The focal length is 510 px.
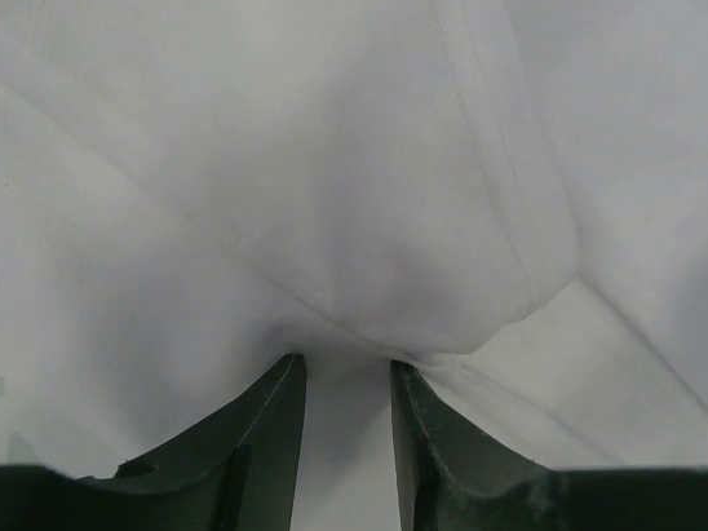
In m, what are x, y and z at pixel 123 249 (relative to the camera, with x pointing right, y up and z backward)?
(-0.061, 0.004, -0.136)

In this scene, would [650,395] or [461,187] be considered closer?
[461,187]

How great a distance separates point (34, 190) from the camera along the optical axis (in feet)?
0.427

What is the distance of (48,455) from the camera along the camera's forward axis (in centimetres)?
14.7

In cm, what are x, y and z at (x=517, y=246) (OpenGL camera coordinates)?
(4.8, 0.6, -14.6)

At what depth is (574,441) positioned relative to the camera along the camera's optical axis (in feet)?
0.558

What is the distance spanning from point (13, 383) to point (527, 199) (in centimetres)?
15.4

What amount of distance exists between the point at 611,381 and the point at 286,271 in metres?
0.116

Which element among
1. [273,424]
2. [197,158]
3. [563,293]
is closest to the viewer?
[273,424]

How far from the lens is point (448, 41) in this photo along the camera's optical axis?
5.27 inches

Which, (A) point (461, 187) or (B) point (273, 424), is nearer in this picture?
(B) point (273, 424)

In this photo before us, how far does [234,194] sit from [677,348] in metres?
0.154

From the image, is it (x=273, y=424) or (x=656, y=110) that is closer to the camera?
(x=273, y=424)

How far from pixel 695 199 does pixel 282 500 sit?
151 mm

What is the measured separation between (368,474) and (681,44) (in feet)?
0.531

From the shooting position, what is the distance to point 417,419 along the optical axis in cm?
9.4

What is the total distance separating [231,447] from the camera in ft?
0.267

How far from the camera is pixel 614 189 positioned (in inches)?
5.92

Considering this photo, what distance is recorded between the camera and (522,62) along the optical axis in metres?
0.138

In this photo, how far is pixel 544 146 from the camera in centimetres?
14.3

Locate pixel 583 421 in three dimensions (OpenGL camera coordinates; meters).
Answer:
(0.079, -0.054, -0.169)

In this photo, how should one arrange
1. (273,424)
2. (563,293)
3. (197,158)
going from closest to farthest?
(273,424)
(197,158)
(563,293)
